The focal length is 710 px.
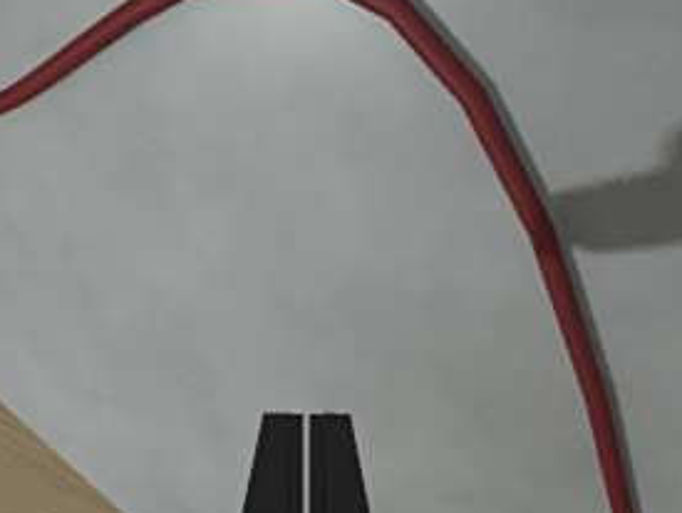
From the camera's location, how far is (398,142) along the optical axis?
0.196 metres

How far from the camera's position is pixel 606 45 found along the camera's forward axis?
0.552 ft

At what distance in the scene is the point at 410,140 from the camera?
19.4 centimetres

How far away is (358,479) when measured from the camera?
4.51 inches

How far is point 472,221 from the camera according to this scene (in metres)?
0.200

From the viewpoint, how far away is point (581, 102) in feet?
0.577

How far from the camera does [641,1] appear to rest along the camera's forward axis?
162 mm

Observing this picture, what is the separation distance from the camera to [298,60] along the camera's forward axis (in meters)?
0.194
